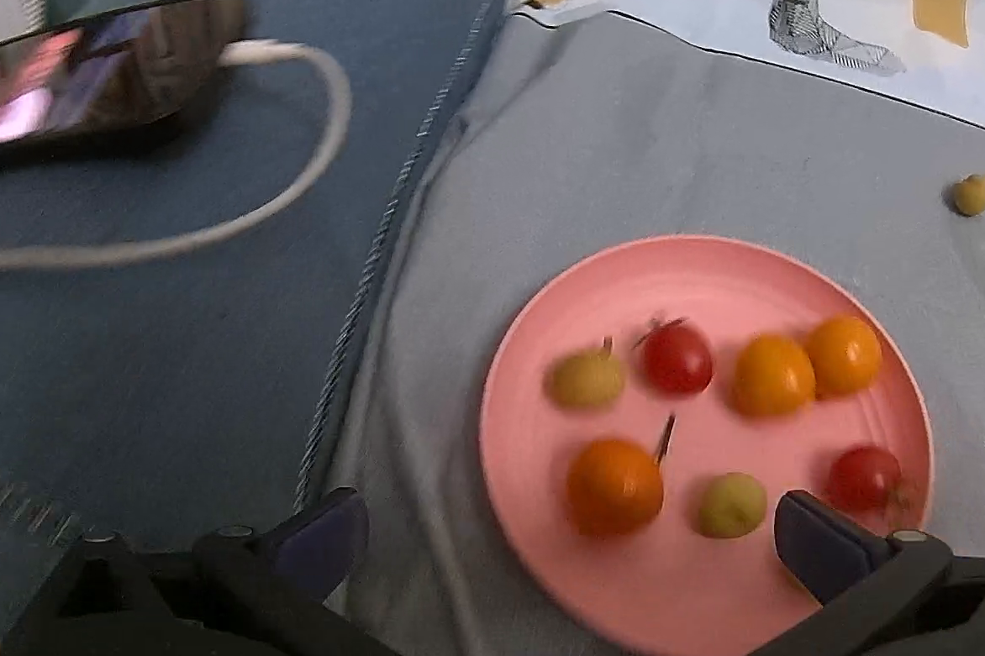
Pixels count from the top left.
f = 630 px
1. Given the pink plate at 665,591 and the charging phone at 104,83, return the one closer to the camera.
charging phone
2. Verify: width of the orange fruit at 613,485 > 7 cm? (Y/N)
N.
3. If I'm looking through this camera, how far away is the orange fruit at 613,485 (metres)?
0.225
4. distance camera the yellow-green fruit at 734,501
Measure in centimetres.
23.5
